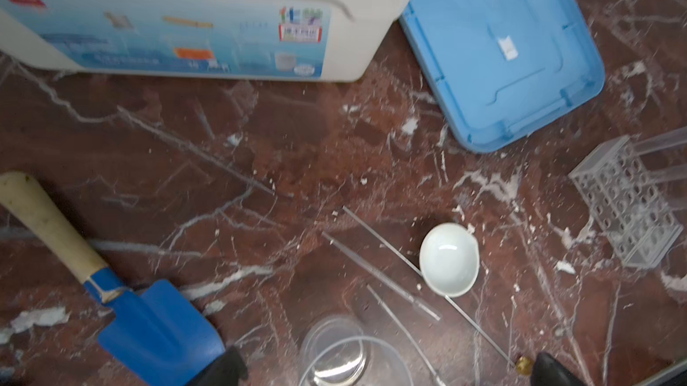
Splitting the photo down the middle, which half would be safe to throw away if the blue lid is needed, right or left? left
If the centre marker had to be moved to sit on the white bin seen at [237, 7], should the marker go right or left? left
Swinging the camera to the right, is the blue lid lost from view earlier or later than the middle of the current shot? later
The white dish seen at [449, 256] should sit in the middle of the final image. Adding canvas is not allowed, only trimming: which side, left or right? left
